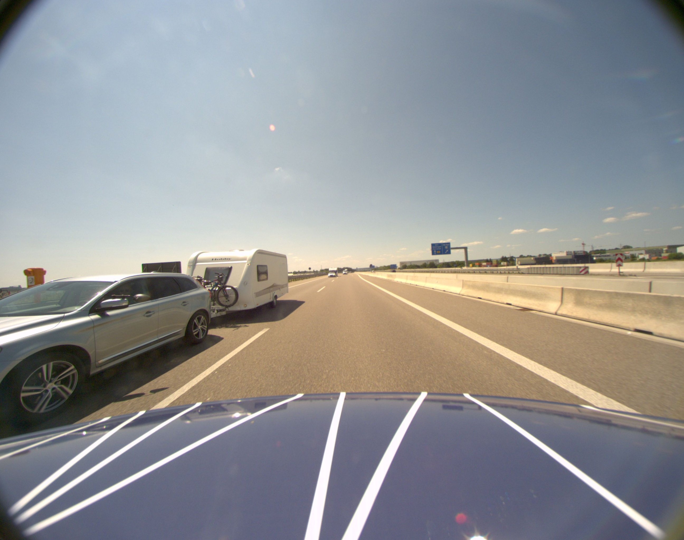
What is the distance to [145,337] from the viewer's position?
3998mm

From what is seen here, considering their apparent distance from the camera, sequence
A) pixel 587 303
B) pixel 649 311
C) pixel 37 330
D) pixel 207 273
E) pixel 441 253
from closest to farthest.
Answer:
pixel 37 330 < pixel 649 311 < pixel 587 303 < pixel 207 273 < pixel 441 253

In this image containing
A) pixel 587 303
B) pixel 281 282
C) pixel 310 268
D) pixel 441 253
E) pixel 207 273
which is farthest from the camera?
pixel 441 253

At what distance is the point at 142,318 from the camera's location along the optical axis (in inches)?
156

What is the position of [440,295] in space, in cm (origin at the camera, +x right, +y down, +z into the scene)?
(561, 131, 1392)

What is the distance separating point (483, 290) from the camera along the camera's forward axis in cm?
1088

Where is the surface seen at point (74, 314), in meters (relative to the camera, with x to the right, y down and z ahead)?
(-4.98, 0.77, 4.45)

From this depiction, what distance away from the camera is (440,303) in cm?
1089

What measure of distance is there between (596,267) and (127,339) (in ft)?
155

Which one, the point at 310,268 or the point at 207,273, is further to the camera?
the point at 310,268

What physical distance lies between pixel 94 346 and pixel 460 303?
36.5 feet

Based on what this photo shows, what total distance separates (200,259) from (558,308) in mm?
11648

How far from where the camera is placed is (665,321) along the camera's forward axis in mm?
4683

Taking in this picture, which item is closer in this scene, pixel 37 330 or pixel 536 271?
pixel 37 330

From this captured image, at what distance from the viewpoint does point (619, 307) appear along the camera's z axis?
546 cm

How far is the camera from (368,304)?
11.4 m

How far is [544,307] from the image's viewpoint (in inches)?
296

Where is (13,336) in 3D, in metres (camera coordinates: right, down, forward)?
(-3.93, 0.75, 2.86)

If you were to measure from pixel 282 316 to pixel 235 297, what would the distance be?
2.12 meters

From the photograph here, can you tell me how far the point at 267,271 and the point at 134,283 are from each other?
552 cm

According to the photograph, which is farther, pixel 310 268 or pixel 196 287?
pixel 310 268

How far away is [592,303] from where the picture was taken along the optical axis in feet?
19.9

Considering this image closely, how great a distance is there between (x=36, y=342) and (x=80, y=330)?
0.39 meters
